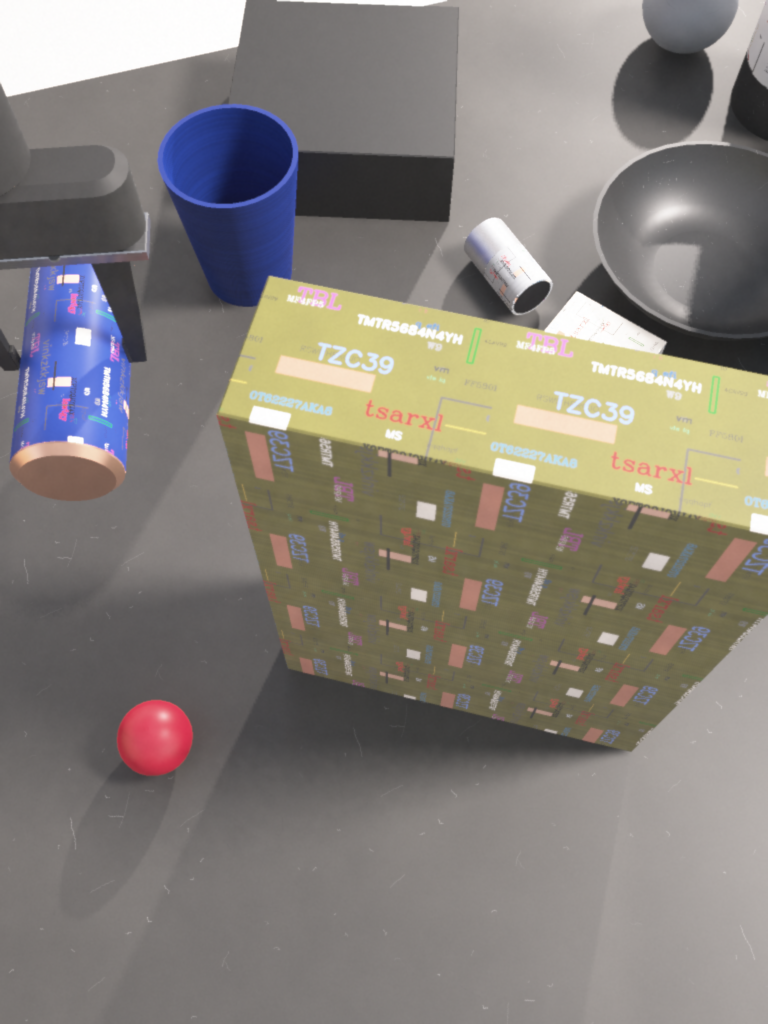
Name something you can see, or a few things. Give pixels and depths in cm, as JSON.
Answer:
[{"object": "ball", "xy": [154, 738], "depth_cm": 52.2}, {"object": "battery", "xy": [507, 266], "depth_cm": 67.0}]

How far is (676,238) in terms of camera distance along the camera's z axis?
0.715m

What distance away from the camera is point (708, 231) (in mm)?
718

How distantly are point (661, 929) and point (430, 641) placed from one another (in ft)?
0.660

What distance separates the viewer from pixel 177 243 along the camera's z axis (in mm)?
718

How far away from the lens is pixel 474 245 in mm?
685

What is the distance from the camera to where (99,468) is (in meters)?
0.471

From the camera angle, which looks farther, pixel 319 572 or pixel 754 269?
pixel 754 269

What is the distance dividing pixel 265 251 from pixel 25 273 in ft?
0.619

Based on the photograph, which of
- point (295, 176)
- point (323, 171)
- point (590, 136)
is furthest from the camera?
point (590, 136)

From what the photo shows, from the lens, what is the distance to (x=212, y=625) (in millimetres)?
591

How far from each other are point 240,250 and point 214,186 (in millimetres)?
69

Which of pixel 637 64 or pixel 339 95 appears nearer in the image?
pixel 339 95

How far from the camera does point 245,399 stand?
0.330 meters

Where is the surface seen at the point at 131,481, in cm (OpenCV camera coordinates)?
(-16.0, -1.9, 63.3)

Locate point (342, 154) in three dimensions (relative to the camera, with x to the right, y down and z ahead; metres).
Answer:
(-0.028, -0.240, 0.673)

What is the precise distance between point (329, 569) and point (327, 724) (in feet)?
0.555

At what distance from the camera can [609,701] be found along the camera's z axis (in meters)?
0.490
